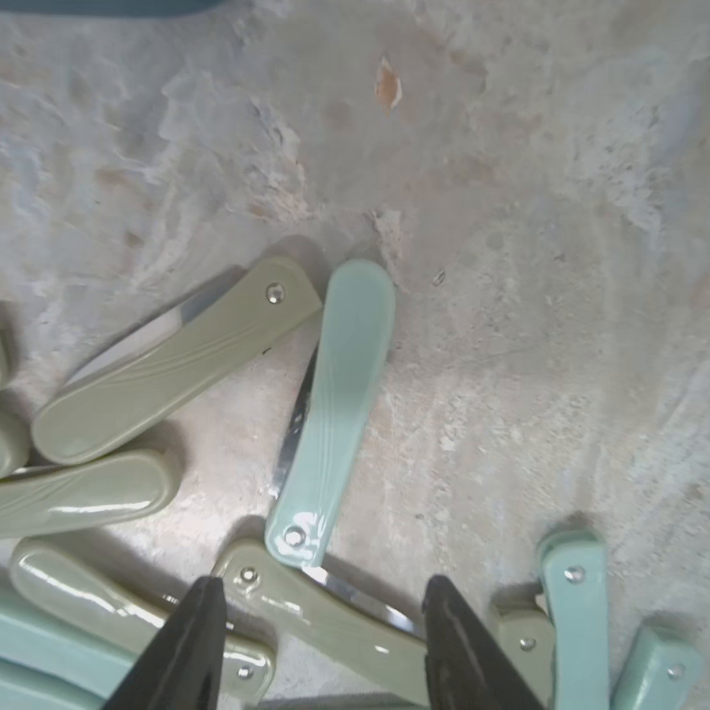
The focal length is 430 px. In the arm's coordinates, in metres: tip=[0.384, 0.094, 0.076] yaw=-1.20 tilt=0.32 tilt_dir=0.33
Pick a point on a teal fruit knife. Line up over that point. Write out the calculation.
Teal fruit knife: pixel (334, 408)
Where the gripper would land: (321, 478)
Offset right in the image ≈ 0.004 m
Offset up in the image ≈ 0.023 m
Image right, in the arm's axes = (cos(yaw), sin(yaw)) = (cos(-1.20), sin(-1.20)) = (0.362, -0.932)
Image up, in the arm's axes = (-sin(yaw), cos(yaw)) = (0.932, 0.362)
Move = offset right × image right + offset up × image up = 0.004 × (0.362, -0.932) + 0.023 × (0.932, 0.362) = (0.023, 0.005) m
Target = tip + move = (0.384, 0.094) + (0.023, 0.005) = (0.407, 0.099) m
Distance to move = √(0.023² + 0.005²) = 0.024 m
Lined up before moving (within 0.02 m)? 0.024 ≥ 0.02, so no
